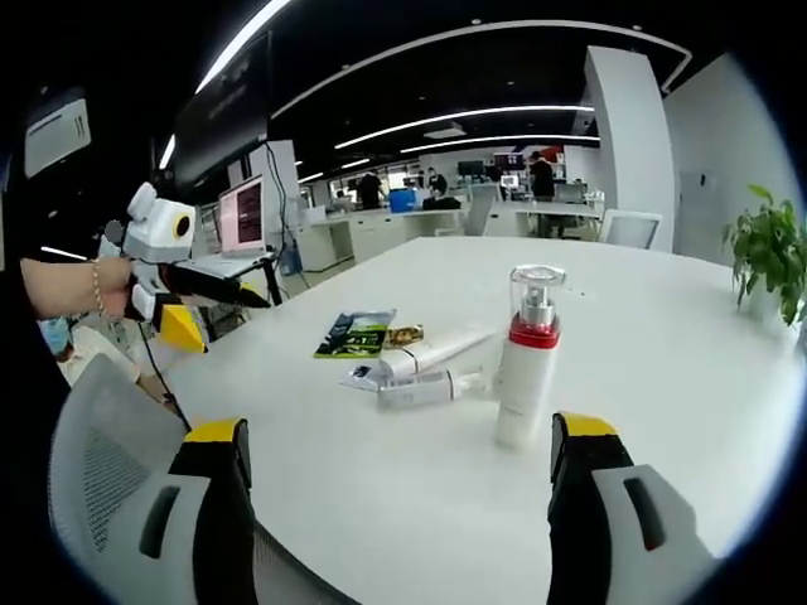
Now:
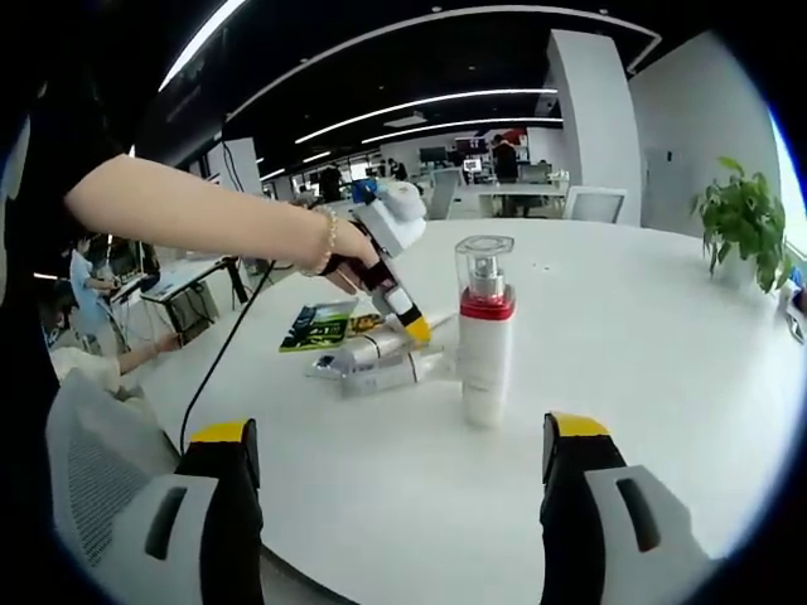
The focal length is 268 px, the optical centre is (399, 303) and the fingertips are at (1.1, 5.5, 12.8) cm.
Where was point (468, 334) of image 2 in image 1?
[511, 359]
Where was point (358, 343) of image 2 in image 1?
[396, 356]
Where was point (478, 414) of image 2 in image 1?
[512, 436]
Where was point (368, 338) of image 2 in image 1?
[407, 352]
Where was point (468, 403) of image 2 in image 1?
[503, 425]
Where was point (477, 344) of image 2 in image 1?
[519, 370]
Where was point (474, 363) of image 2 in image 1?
[514, 387]
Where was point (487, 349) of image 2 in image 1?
[528, 375]
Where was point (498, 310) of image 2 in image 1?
[545, 339]
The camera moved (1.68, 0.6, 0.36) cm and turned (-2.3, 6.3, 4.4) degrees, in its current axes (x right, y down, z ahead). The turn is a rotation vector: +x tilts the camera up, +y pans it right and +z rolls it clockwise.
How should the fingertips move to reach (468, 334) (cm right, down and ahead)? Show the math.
Match in image 1: (511, 359)
Lens distortion: too large to triangulate
Estimated depth ≈ 18.9 cm
Right of the camera ≈ 5.0 cm
Down from the camera ≈ 2.3 cm
Offset = (right, down, depth) - fingertips = (5.0, 2.3, 18.9) - (1.1, 5.5, 12.8) = (3.9, -3.2, 6.1) cm
Would closing now pinch that exact spot? no
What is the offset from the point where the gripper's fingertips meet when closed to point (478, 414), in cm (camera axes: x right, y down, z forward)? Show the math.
Match in image 1: (512, 436)
Lens distortion: too large to triangulate
Estimated depth ≈ 22.0 cm
Right of the camera ≈ 7.1 cm
Down from the camera ≈ 10.0 cm
Offset = (right, down, depth) - fingertips = (7.1, 10.0, 22.0) - (1.1, 5.5, 12.8) = (6.0, 4.5, 9.2) cm
Would closing now pinch that exact spot? no
